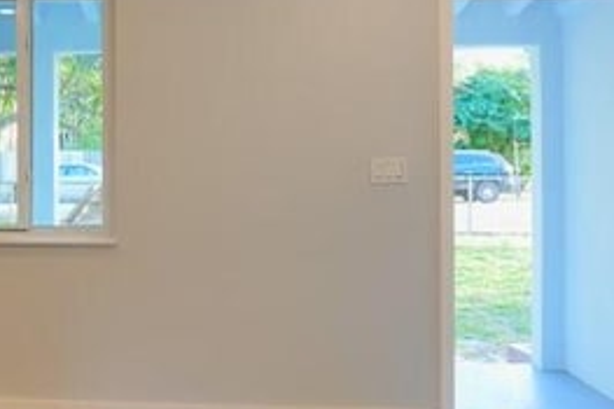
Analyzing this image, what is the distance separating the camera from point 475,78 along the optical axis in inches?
391

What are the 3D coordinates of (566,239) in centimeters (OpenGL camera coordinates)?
(159, -20, -510)

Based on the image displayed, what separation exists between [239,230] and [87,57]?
1167mm

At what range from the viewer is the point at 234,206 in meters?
3.41

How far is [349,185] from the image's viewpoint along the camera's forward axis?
3479 millimetres

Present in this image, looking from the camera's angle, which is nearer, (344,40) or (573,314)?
(344,40)

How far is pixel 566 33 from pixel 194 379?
331 centimetres

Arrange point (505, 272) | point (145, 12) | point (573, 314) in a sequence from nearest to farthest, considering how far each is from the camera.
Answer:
point (145, 12)
point (573, 314)
point (505, 272)

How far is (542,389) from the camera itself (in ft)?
15.0

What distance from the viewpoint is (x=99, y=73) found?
345 cm

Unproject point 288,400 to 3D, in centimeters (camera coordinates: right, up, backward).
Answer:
(-12, -92, -351)

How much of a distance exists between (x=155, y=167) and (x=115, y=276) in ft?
1.87

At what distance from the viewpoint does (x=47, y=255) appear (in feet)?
11.0

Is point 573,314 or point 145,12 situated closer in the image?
point 145,12

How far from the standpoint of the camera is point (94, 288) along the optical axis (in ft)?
11.1

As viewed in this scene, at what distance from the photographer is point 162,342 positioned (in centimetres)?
342

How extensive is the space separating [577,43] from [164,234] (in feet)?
9.80

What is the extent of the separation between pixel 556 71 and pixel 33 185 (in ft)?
11.4

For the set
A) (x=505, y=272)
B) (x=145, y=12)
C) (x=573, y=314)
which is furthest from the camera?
(x=505, y=272)

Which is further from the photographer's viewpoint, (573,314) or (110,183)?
(573,314)

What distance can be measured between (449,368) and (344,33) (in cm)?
163

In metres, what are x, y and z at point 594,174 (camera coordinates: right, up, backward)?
(1.63, 0.20, -4.70)

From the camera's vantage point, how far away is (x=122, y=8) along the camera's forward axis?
3275mm
